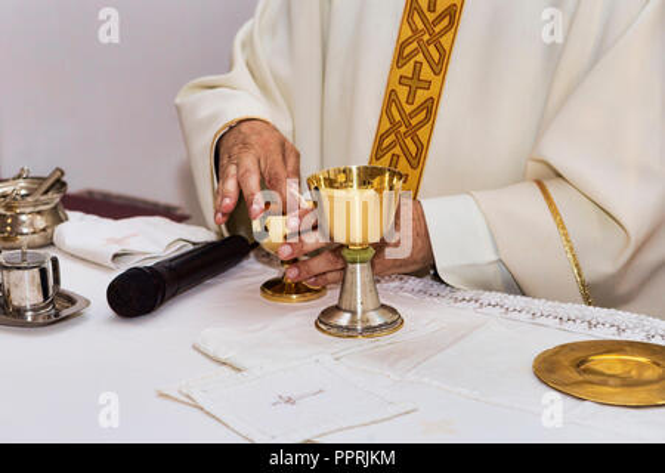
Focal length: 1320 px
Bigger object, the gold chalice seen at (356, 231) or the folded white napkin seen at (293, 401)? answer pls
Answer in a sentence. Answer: The bigger one is the folded white napkin.
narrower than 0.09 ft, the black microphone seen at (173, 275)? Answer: no
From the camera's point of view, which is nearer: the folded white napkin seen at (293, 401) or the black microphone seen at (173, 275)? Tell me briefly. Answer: the folded white napkin
